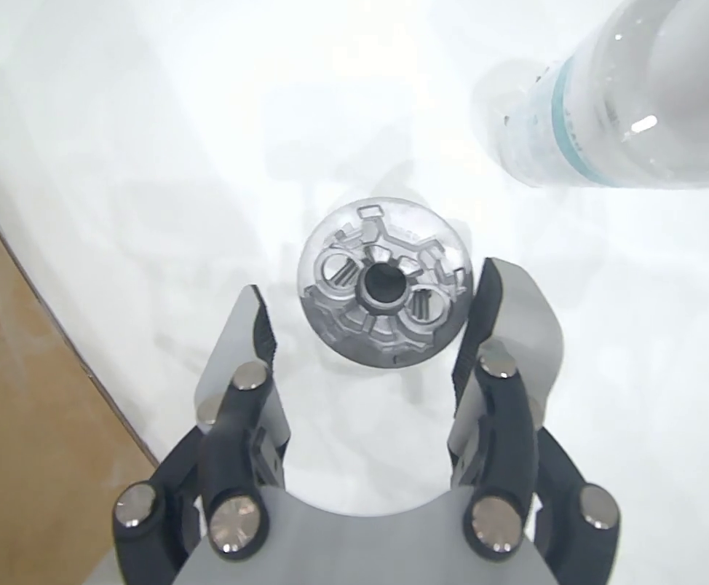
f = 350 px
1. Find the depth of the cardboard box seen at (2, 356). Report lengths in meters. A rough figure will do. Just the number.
0.19
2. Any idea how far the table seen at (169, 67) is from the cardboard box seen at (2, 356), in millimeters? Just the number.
174
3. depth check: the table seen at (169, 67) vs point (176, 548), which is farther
table seen at (169, 67)
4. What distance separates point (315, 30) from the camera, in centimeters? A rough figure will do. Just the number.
14
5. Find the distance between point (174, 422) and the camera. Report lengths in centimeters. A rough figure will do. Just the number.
23
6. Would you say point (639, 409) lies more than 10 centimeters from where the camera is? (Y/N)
Y.
